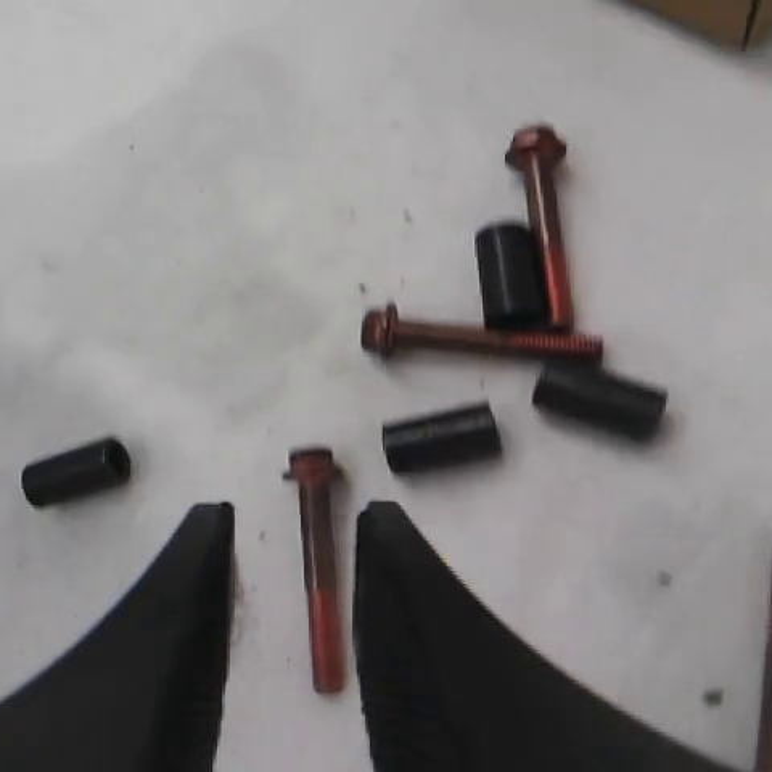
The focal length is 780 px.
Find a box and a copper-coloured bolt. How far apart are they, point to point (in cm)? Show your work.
Box: pixel (735, 23), depth ≈ 26.5 cm
Copper-coloured bolt: pixel (312, 470), depth ≈ 25.0 cm
Offset across the image ≈ 20.5 cm
Depth offset = 26.5 - 25.0 = 1.5 cm
Straight-line distance = √(offset across the image² + depth offset²) = √(20.5² + 1.5²) = 20.6 cm
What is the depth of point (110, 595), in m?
0.273
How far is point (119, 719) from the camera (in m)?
0.065
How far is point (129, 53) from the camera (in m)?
0.372
